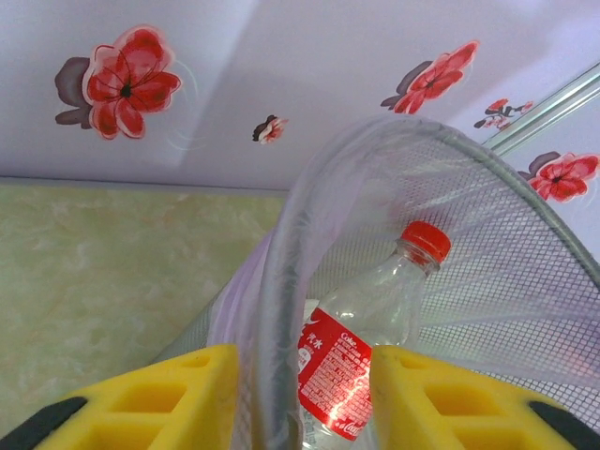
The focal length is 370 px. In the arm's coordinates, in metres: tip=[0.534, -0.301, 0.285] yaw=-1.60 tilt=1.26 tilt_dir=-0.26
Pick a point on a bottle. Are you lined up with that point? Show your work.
Bottle: pixel (373, 309)
Spot straight below the gripper: (96, 449)
Gap right in the picture ≈ 0.098 m
Gap up in the picture ≈ 0.063 m
Picture right, in the arm's axes = (cos(yaw), sin(yaw)) = (cos(-1.60), sin(-1.60)) = (-0.029, -1.000)
Picture up, in the arm's axes = (-sin(yaw), cos(yaw)) = (1.000, -0.029)
Move = gap right · picture right + gap up · picture up = 0.098 · (-0.029, -1.000) + 0.063 · (1.000, -0.029) = (0.060, -0.100) m
New position = tip + move = (0.534, -0.301) + (0.060, -0.100) = (0.594, -0.401) m
Length of the move = √(0.060² + (-0.100)²) = 0.117 m
Lined up (within 0.02 m)? 0.117 ≥ 0.02, so no
